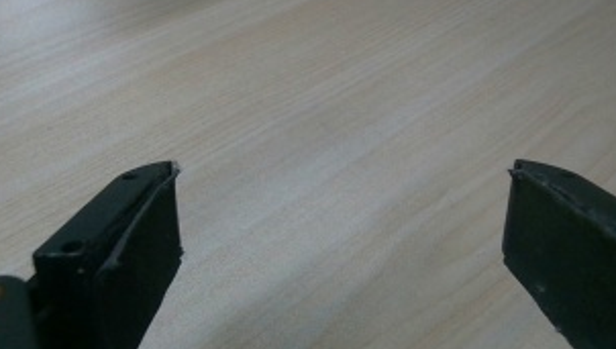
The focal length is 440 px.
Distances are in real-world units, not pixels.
What's the length of the vector from the point at <202, 305> to the point at <447, 139>? Use a full sentence.
=> The straight-line distance between the point at <202, 305> and the point at <447, 139> is 107mm.
Camera distance of the point at <335, 207>? Use a full sentence.
=> The distance between the lens and the point at <335, 207> is 153mm.
Quick one: the point at <131, 262> or the point at <555, 117>, which is farther out from the camera? Use a full sentence.
=> Between the point at <555, 117> and the point at <131, 262>, the more distant from the lens is the point at <555, 117>.
the point at <447, 139> further from lens than the point at <170, 305>
=> Yes.
Need depth of the point at <202, 305> from the camera. Use a full sentence.
=> The camera's distance to the point at <202, 305> comes out to 134mm.
How far is the point at <441, 201> from where the picture was taken? Use a full sentence.
=> The camera sees the point at <441, 201> at a depth of 158mm.
